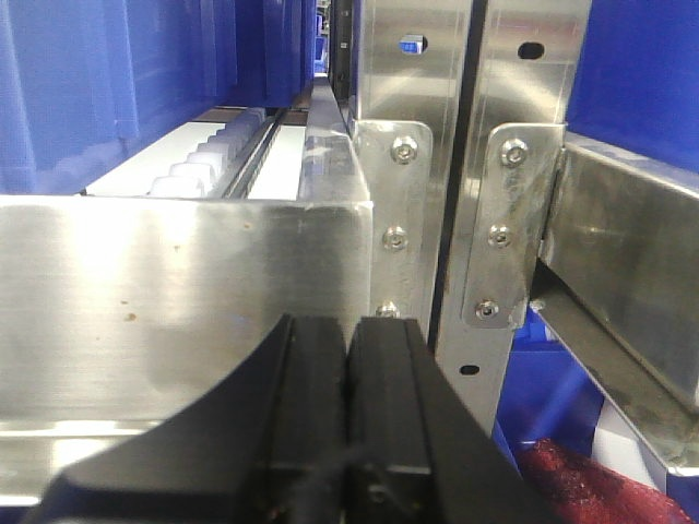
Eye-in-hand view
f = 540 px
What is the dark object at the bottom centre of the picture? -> black gripper fingers
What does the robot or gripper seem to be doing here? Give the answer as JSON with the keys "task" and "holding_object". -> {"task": "unclear, the gripper is in front of a metal frame with blue bins", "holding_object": false}
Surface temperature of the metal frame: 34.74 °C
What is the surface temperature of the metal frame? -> 34.74 °C
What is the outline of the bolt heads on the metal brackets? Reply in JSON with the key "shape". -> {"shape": "round"}
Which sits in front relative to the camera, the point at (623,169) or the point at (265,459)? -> the point at (265,459)
